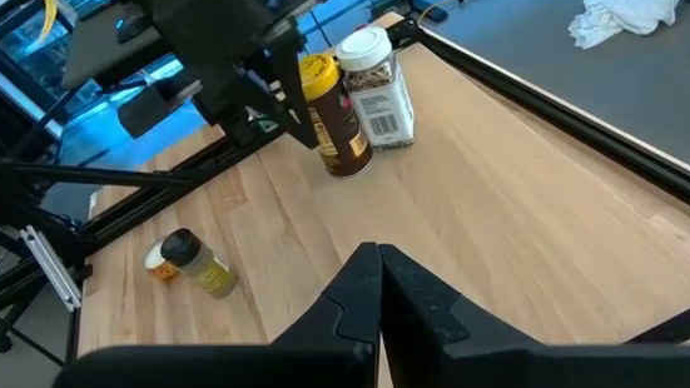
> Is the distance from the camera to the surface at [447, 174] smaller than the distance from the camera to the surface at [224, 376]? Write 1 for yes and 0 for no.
0
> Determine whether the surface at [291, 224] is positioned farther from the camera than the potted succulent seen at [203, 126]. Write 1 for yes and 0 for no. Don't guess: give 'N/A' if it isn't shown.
N/A
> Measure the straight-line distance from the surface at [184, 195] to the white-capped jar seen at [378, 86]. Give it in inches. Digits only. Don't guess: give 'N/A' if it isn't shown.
20.0
